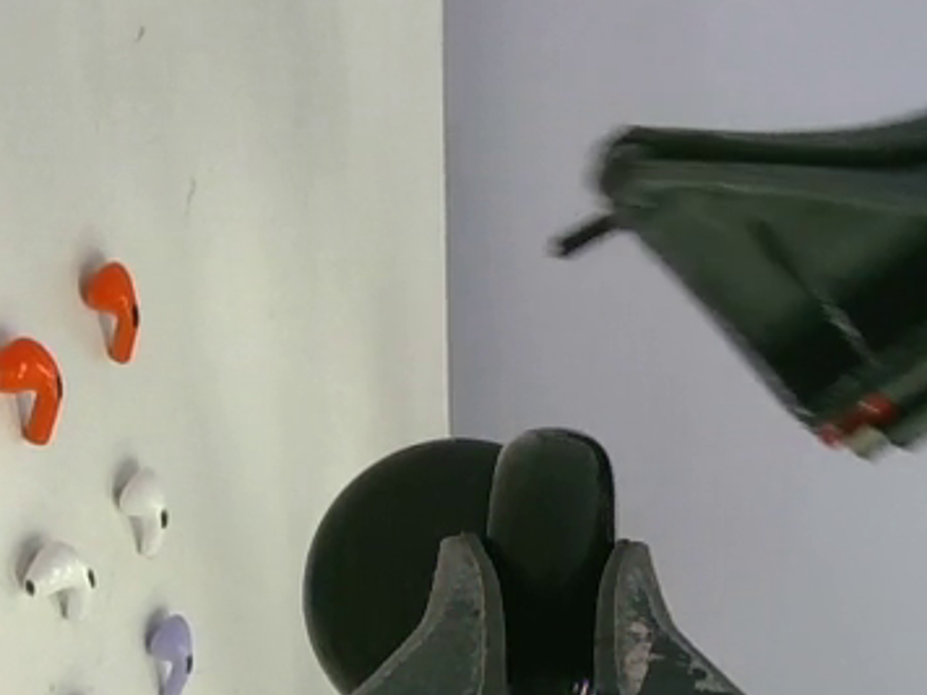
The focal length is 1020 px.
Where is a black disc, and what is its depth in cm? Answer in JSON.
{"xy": [368, 573], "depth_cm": 16.0}
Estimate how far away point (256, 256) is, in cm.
41.9
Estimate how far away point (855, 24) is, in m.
0.710
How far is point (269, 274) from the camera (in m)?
0.432
